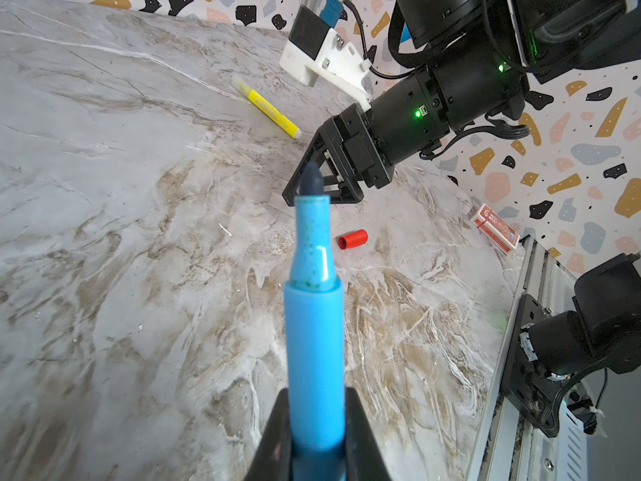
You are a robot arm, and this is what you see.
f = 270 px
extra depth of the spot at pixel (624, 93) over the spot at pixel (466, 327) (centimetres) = 9.7
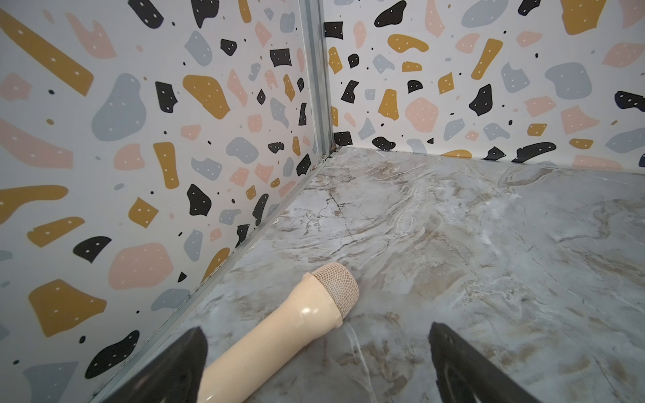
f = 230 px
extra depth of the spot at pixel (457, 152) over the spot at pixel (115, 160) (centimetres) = 21.3
